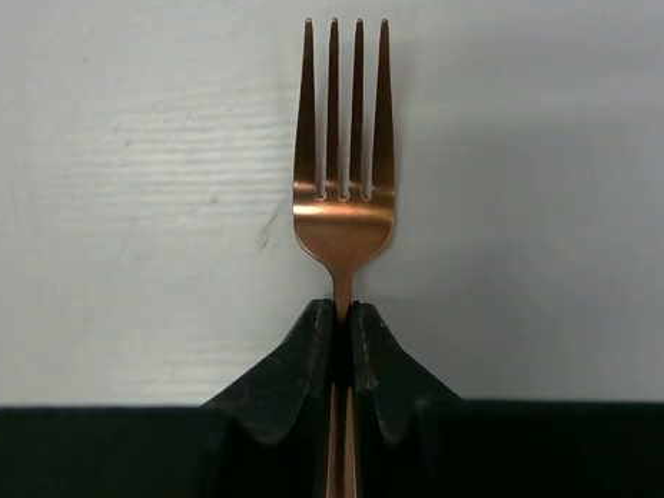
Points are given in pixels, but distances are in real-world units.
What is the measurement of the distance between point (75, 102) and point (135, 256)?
4.5 cm

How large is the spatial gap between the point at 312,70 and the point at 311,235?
42mm

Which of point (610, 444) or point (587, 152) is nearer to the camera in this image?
point (610, 444)

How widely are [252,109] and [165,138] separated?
0.082ft

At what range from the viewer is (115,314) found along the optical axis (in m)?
0.159

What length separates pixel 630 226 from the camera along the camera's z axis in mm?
145

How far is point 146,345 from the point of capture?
0.159 m

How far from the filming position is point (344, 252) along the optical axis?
14.5 cm

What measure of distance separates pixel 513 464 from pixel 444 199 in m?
0.121

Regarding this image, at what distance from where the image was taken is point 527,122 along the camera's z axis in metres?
0.144

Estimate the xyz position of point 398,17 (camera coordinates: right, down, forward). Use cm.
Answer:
(1.7, -6.0, 14.4)

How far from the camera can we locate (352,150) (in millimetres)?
142

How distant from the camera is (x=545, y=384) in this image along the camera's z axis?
0.152 meters

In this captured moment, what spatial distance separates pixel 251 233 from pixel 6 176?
0.070 m

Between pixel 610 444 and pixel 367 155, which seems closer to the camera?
pixel 610 444

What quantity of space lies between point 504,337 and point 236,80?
9.9cm

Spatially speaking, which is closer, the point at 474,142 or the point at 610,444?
the point at 610,444

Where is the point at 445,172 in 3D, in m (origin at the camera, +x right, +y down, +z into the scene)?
(0.030, -0.020, 0.147)

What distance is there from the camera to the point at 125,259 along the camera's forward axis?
15.7 cm

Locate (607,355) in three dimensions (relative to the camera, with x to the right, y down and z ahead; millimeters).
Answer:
(74, 29, 150)

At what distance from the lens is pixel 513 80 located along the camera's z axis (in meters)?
0.143
